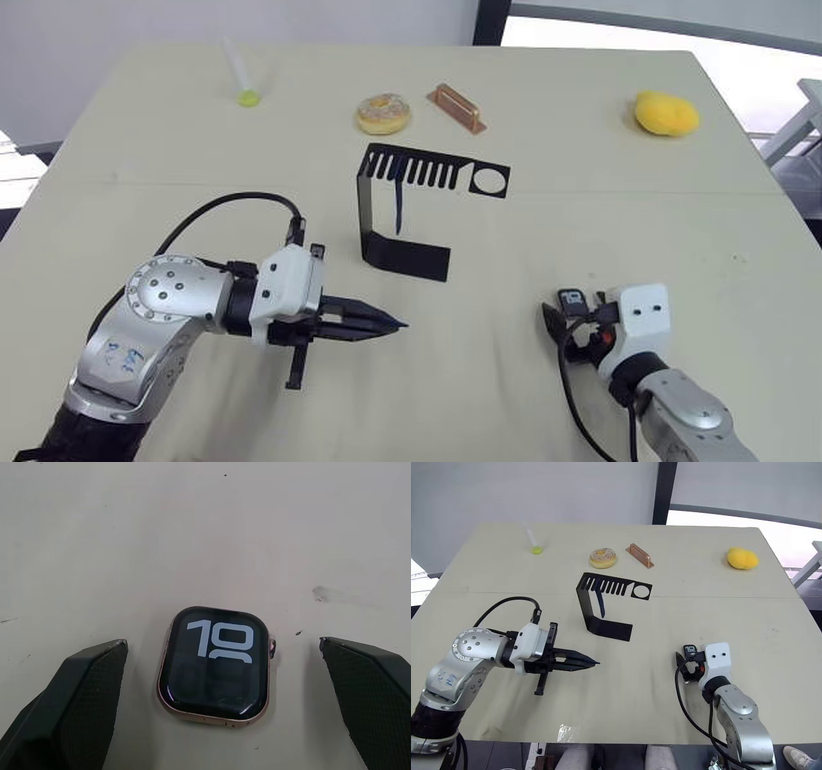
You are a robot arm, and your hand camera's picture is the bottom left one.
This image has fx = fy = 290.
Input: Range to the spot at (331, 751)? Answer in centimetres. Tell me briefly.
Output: Looking through the camera, the spot at (331, 751) is about 9.1 centimetres away.
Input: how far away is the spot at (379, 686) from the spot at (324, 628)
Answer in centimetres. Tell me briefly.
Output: The estimated distance from the spot at (379, 686) to the spot at (324, 628) is 4.7 centimetres.
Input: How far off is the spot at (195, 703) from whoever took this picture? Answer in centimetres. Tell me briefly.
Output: From the viewpoint of this photo, the spot at (195, 703) is 8.8 centimetres away.
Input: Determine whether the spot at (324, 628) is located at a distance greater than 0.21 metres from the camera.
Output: no
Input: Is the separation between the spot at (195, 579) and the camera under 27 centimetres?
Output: yes
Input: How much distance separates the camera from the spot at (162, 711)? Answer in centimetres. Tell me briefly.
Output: The distance from the camera to the spot at (162, 711) is 9.3 centimetres.
